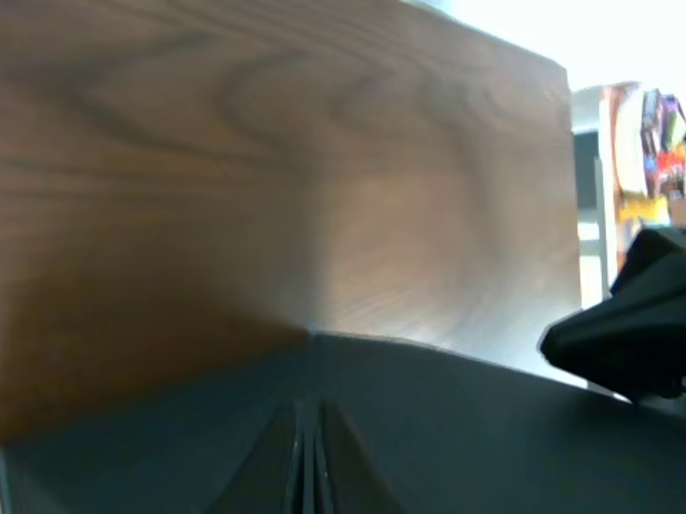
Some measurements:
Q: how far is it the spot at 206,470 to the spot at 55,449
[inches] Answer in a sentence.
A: The direct distance between the spot at 206,470 and the spot at 55,449 works out to 2.8 inches.
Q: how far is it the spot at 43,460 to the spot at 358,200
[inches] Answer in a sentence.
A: The direct distance between the spot at 43,460 and the spot at 358,200 works out to 10.9 inches.
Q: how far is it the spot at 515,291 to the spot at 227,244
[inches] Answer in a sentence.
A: The direct distance between the spot at 515,291 and the spot at 227,244 works out to 19.0 inches.
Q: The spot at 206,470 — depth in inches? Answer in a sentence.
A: From the lens, the spot at 206,470 is about 6.7 inches away.
